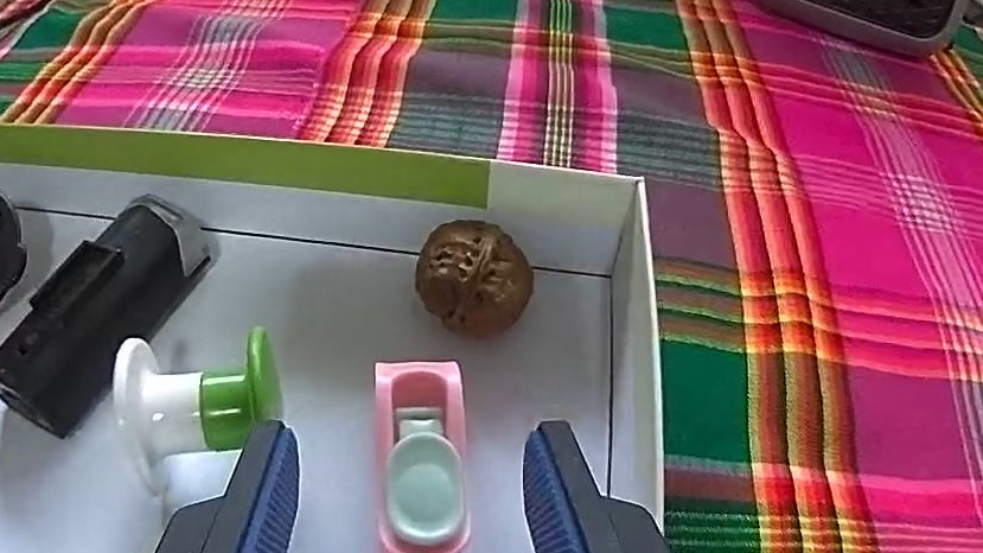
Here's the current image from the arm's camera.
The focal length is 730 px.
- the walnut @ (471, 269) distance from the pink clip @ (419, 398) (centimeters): 3.3
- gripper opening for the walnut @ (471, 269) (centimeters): 2.9
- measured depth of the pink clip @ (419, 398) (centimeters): 15.1
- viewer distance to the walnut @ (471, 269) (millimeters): 166
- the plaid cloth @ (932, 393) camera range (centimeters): 16.1
